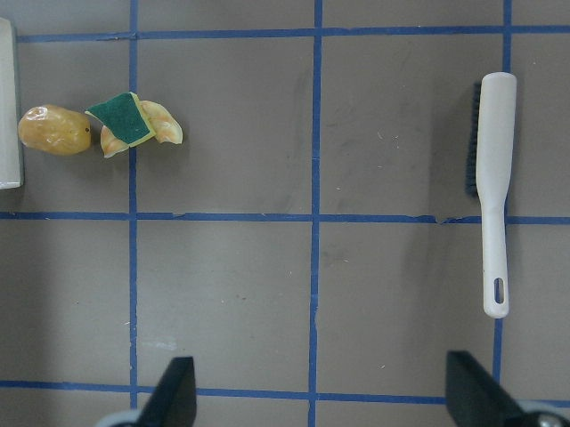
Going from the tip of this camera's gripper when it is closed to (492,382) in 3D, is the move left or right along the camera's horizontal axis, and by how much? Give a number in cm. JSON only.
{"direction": "right", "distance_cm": 4.8}

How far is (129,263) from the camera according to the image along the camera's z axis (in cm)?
55.7

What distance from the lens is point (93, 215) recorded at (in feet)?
1.828

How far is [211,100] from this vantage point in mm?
540

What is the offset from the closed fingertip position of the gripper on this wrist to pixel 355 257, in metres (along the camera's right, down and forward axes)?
(0.078, -0.002, 0.377)

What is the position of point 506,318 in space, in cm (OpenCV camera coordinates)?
(28.3, 13.4, 53.0)

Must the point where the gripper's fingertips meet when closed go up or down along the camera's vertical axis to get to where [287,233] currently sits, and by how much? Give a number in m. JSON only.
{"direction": "up", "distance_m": 0.034}

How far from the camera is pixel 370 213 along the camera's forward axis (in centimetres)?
53.4

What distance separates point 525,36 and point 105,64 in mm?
537

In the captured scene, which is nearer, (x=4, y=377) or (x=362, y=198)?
(x=362, y=198)

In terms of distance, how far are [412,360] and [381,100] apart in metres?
0.340

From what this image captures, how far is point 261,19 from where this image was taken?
0.530 meters

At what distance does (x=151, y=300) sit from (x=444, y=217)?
40.1 cm

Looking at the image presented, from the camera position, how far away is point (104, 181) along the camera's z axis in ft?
1.820

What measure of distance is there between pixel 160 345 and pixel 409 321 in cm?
33.3

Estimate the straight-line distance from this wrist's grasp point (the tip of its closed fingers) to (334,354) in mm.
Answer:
409

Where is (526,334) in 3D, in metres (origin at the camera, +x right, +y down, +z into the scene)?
(0.309, 0.154, 0.530)

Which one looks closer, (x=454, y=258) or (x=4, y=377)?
(x=454, y=258)

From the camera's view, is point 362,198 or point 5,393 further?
point 5,393

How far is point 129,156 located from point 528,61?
523 millimetres

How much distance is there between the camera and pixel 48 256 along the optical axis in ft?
1.849

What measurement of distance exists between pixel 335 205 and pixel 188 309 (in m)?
0.240

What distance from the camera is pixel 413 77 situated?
0.521 m

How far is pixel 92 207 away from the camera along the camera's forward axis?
55.7cm

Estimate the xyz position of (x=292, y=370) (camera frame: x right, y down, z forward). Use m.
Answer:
(0.009, 0.207, 0.550)
